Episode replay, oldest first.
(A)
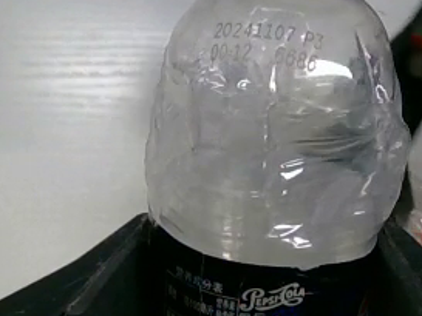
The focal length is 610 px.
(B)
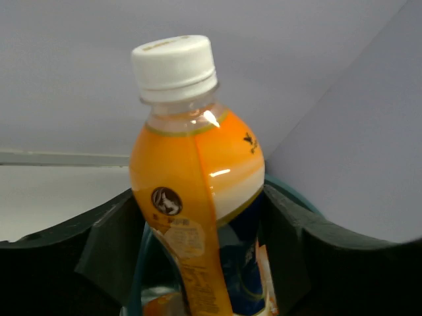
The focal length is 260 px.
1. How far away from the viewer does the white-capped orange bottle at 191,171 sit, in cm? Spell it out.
Ten centimetres
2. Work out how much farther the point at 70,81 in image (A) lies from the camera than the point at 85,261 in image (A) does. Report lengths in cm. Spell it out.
Twenty-seven centimetres
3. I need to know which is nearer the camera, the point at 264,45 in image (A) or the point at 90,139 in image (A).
The point at 264,45 in image (A)
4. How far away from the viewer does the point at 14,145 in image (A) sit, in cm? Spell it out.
Thirty-seven centimetres
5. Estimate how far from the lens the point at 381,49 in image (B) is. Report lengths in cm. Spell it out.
Forty-six centimetres
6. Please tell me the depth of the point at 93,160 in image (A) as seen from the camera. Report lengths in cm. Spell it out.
Thirty-nine centimetres
